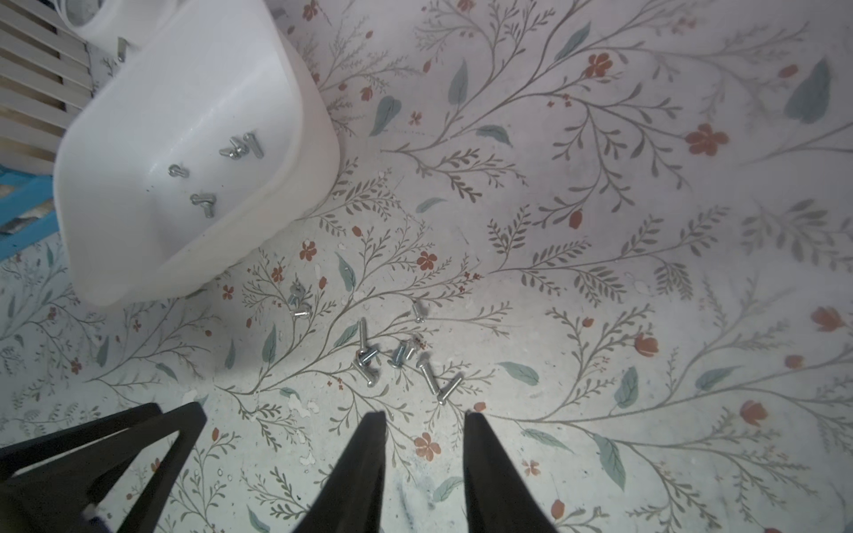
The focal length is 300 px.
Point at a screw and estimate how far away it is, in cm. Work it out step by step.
Pixel: (457, 380)
Endpoints: (439, 403), (460, 374)
Apparent size = √((460 - 439)² + (403 - 374)²) = 36 px
True size ≈ 2.4 cm
Distance = focal length · true size / apparent size = 300 · 2.4 / 36 = 20.0 cm
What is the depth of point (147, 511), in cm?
14.4
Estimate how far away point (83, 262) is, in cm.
24.8
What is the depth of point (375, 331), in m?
0.230
